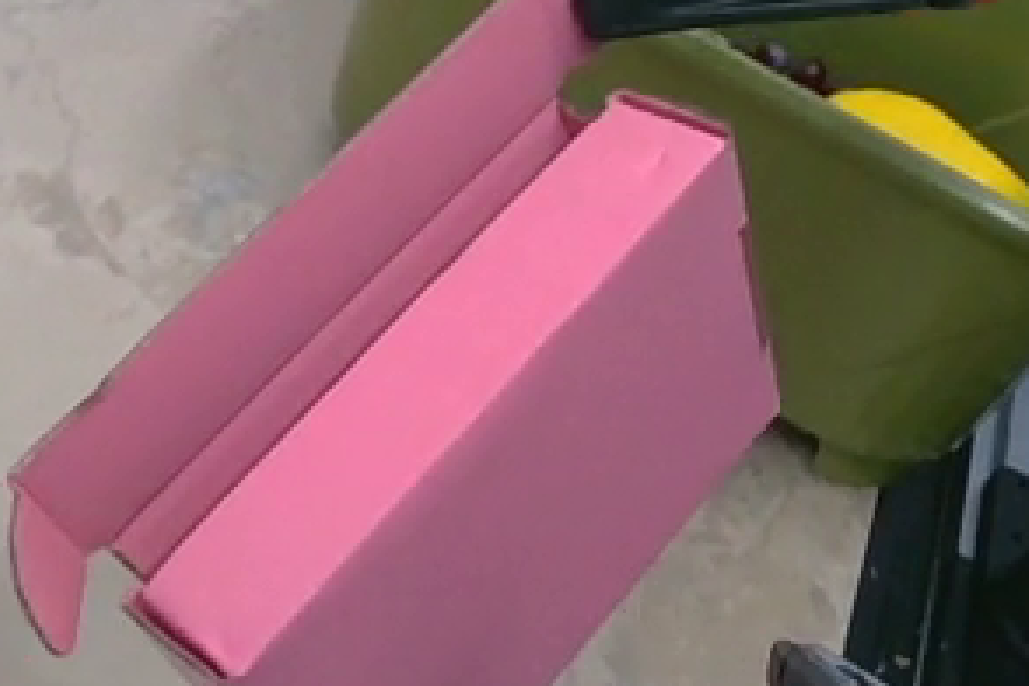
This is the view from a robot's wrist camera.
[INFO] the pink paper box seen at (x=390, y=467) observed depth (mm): 212
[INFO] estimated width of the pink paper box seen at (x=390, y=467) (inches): 5
